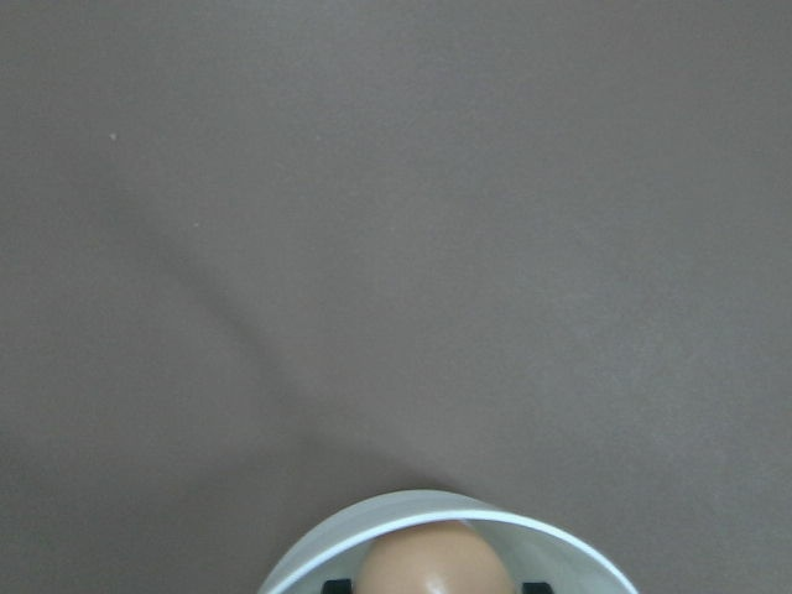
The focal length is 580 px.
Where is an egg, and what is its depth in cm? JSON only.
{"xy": [438, 557], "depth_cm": 13.9}
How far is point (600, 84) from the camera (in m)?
0.184
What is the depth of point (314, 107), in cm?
16.8
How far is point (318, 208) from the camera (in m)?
0.170
